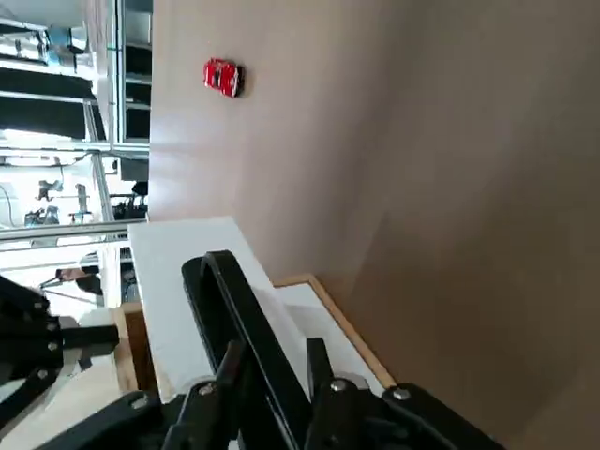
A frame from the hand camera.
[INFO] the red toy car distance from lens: 21.5 inches
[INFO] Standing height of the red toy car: 1.2 inches
